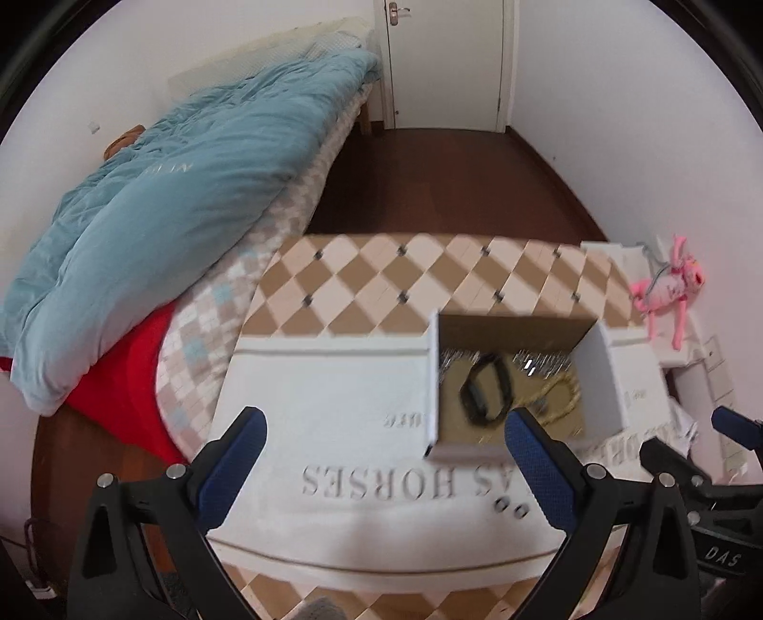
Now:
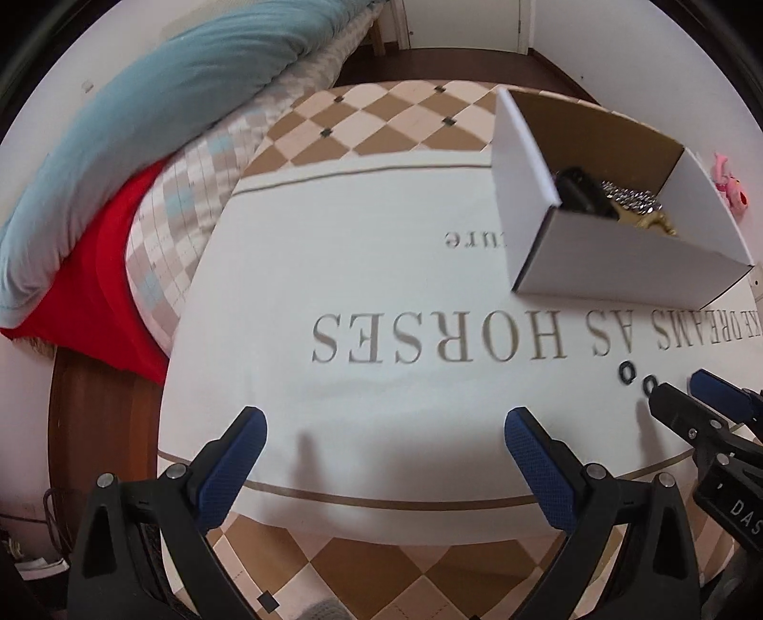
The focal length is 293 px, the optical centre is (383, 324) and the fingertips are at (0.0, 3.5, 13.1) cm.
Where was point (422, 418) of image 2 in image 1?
[364, 528]
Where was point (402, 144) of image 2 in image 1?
[364, 326]
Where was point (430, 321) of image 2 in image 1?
[372, 474]
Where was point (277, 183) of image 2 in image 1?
[271, 351]
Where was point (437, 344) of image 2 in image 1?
[375, 488]
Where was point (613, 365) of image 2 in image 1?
[490, 500]
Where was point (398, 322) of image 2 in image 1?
[353, 474]
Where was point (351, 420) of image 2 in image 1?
[324, 527]
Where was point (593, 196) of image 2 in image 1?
[501, 375]
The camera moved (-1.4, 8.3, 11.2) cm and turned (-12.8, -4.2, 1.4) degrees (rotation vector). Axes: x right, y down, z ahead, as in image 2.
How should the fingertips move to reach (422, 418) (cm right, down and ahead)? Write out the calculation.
Match in image 1: (364, 528)
Lens distortion: too large to triangulate
Estimated depth: about 14.0 cm
Right of the camera: about 2.0 cm
Down from the camera: about 4.7 cm
From the fingertips = (right, down, depth) - fingertips = (2.0, 4.7, 14.0) - (0.0, 3.5, 13.1) = (2.0, 1.2, 0.9) cm
Would the fingertips close on that exact spot? maybe
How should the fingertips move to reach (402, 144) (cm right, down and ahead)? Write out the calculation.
Match in image 1: (364, 326)
Lens distortion: too large to triangulate
Estimated depth: about 22.0 cm
Right of the camera: about 1.7 cm
Down from the camera: about -15.6 cm
From the fingertips = (right, down, depth) - fingertips = (1.7, -15.6, 22.0) - (0.0, 3.5, 13.1) = (1.7, -19.1, 8.9) cm
Would the fingertips close on that exact spot? no
